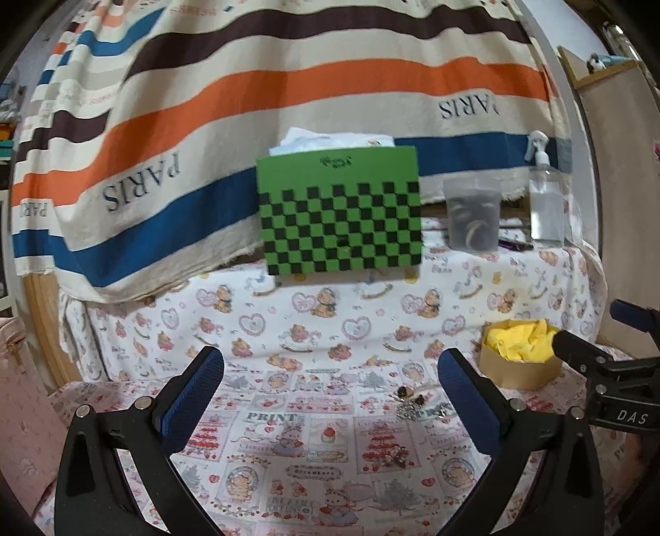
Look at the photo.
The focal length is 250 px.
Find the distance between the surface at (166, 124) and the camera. Around 243 millimetres
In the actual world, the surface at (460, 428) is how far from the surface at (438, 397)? Around 55 millimetres
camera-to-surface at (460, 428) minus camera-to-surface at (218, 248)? Around -128 millimetres
